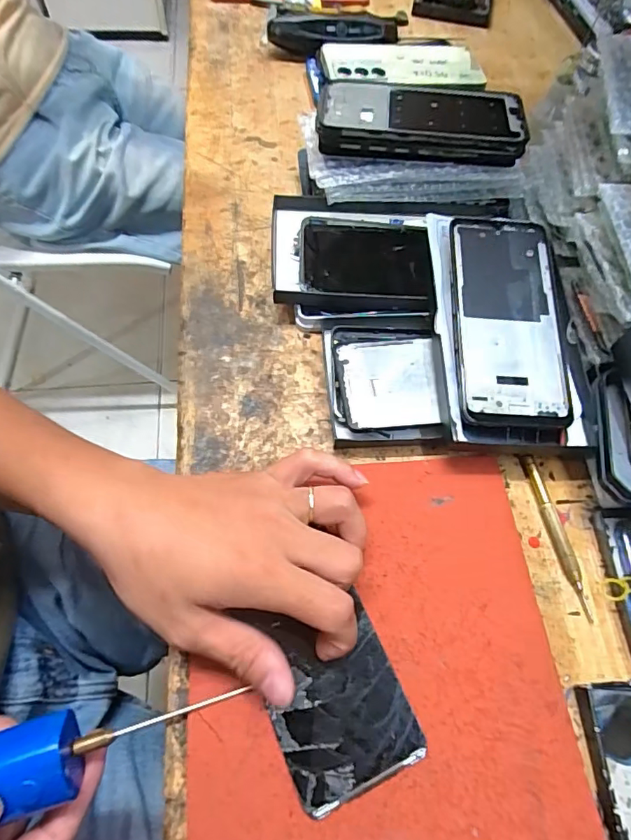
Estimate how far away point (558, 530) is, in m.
0.320
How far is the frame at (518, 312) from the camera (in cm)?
35.0
